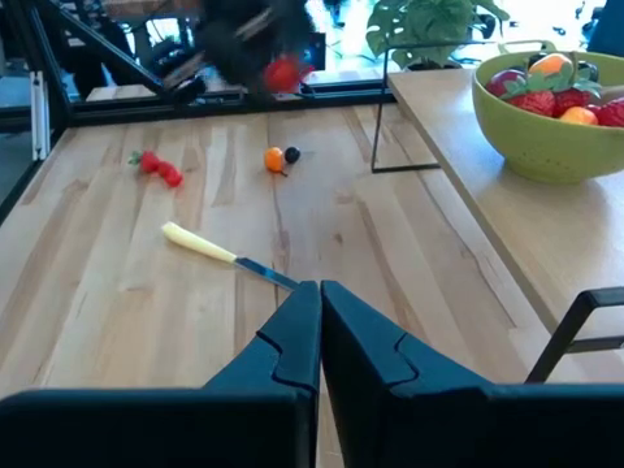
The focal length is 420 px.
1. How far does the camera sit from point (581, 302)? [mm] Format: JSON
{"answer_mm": 238}
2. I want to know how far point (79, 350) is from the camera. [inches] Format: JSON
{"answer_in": 15.6}
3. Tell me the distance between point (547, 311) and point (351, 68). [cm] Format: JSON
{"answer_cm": 75.6}
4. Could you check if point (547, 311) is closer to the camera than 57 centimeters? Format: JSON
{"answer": true}
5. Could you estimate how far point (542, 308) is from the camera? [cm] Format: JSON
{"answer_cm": 26.9}
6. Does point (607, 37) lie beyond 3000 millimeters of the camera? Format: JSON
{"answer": false}
